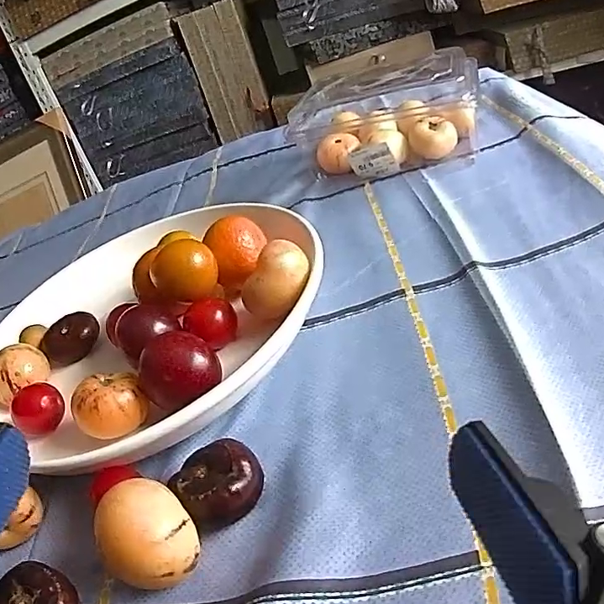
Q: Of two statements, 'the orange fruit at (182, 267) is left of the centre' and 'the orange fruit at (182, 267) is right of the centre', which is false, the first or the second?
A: The second.
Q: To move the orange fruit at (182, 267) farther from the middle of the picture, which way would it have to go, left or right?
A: Left.
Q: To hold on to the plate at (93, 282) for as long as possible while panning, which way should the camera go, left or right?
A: Left.
